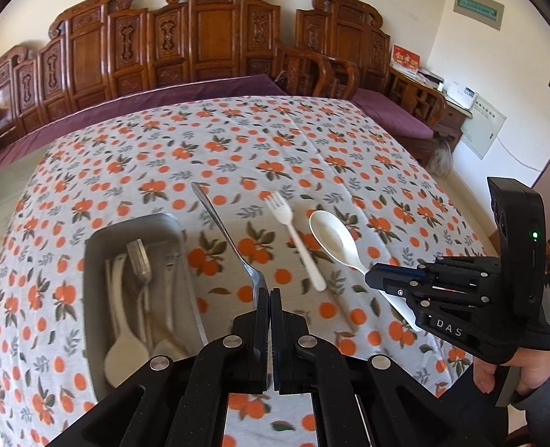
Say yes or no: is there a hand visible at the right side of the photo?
Yes, a hand is visible.
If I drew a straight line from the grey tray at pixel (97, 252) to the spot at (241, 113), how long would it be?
About 461 millimetres.
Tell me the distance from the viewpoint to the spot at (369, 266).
About 299 millimetres.
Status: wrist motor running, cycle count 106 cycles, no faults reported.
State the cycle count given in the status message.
106 cycles
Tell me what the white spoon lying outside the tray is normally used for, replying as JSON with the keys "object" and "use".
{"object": "white spoon", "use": "scooping, stirring or eating food"}
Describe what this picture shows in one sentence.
A black gripper reaches over a table with a floral cloth, where a grey tray of utensils sits near a white fork and a white spoon, with carved wooden seating behind.
